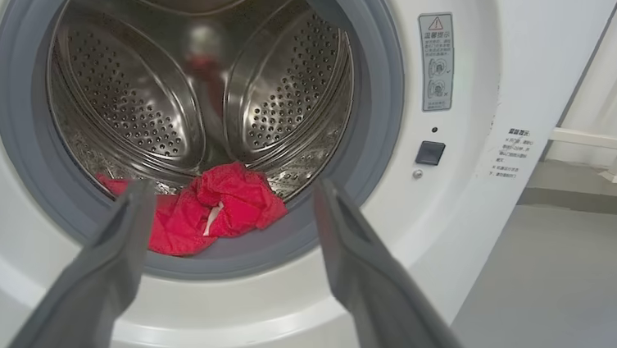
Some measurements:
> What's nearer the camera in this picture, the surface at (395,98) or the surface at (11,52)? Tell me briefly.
The surface at (11,52) is nearer the lens.
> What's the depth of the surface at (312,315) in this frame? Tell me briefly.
The surface at (312,315) sits about 43.2 centimetres away.
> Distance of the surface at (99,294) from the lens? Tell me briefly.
About 7.0 centimetres from the camera.
